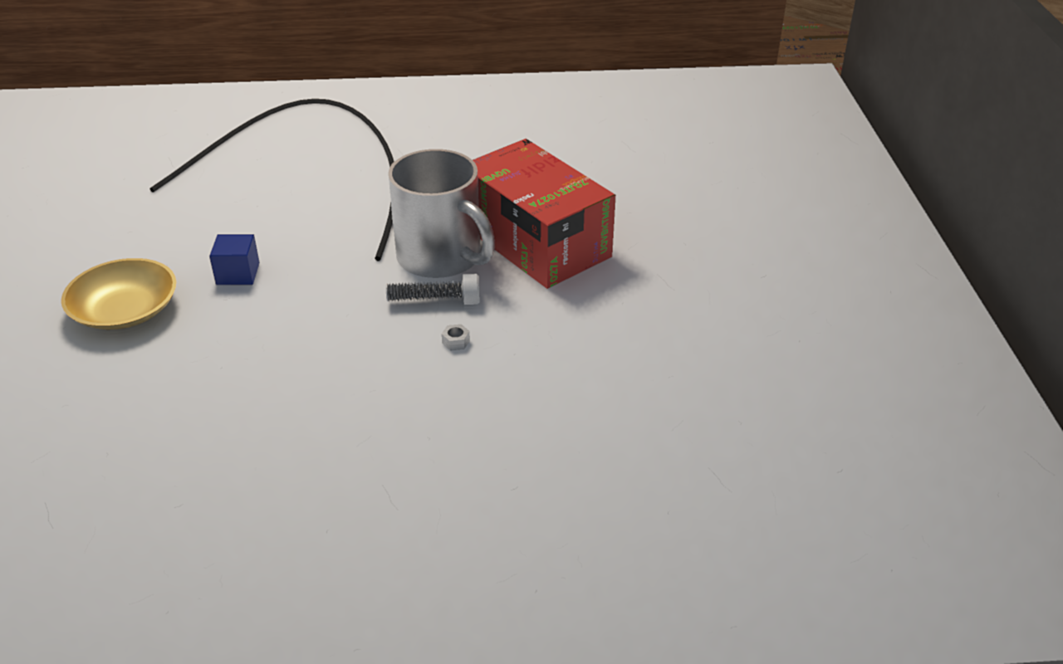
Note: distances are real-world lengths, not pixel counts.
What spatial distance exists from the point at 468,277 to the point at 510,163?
0.123 metres

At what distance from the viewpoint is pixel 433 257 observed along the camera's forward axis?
916 millimetres

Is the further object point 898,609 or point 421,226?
point 421,226

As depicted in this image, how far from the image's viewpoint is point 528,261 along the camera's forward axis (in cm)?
92.1

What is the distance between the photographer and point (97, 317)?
881 millimetres

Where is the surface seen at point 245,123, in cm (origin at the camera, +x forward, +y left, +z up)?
(112.3, 29.3, 21.4)

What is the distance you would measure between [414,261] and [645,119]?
0.347m

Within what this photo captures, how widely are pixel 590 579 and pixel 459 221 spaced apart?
34.1 cm

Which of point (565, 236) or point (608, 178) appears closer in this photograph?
point (565, 236)

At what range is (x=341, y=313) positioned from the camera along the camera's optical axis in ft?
2.927

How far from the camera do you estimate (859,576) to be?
68.9 centimetres

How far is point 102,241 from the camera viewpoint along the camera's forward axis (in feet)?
3.185

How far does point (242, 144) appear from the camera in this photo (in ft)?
3.614

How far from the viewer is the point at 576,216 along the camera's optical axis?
2.928ft

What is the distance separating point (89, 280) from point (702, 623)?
0.570 metres

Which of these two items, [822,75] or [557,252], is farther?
[822,75]

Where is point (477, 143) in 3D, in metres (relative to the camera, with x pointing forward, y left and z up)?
(1.103, 0.055, 0.190)

